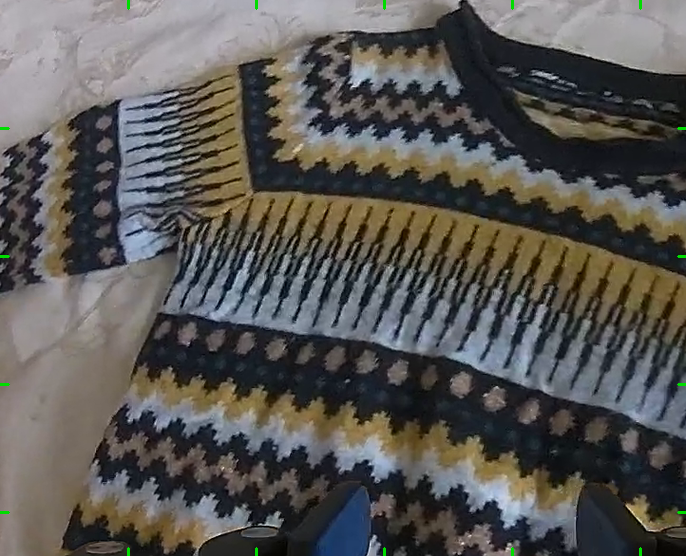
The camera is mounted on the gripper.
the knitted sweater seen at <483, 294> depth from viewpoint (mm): 342
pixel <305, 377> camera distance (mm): 345
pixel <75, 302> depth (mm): 408
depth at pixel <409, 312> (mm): 346
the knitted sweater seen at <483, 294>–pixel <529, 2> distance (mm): 226
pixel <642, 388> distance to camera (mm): 299
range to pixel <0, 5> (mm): 565
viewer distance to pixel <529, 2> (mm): 440
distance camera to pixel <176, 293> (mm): 382
